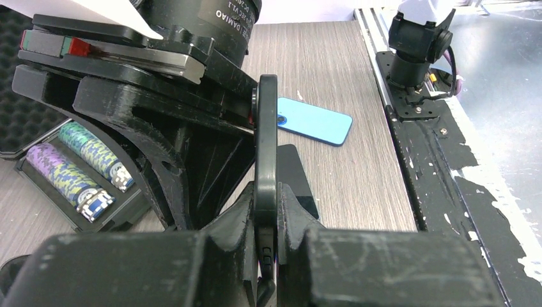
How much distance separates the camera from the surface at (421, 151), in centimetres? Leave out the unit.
44
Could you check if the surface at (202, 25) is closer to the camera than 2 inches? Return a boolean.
False
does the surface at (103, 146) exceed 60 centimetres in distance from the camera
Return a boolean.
False
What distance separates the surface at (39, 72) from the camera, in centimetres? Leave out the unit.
10
